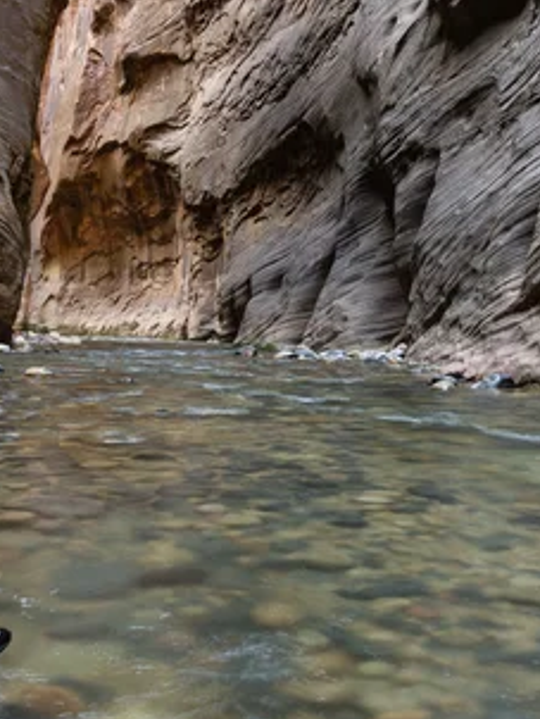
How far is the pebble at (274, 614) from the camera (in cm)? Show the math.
Opposite edges: (251, 614), (303, 614)
Actual span: about 15.5 cm
Span in the image = 303 - 251 = 52 px
Focal length: about 940 px
Depth = focal length * actual span / span in the image = 940 * 15.5 / 52 = 280.2 cm
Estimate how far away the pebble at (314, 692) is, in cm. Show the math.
Opposite edges: (283, 691), (353, 694)
Actual span: about 16.8 cm
Span in the image = sqrt((353 - 283)^2 + (694 - 691)^2) = 70 px
Depth = focal length * actual span / span in the image = 940 * 16.8 / 70 = 225.6 cm
